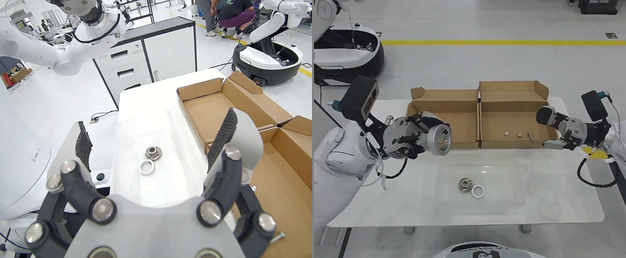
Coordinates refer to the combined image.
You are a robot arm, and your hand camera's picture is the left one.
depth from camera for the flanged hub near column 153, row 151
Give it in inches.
19.6 in

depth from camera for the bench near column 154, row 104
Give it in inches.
27.5 in

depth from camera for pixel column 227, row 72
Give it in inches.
77.3 in

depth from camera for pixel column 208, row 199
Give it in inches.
2.6 in

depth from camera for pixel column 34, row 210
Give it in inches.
14.1 in

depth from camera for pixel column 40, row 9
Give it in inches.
178.1 in

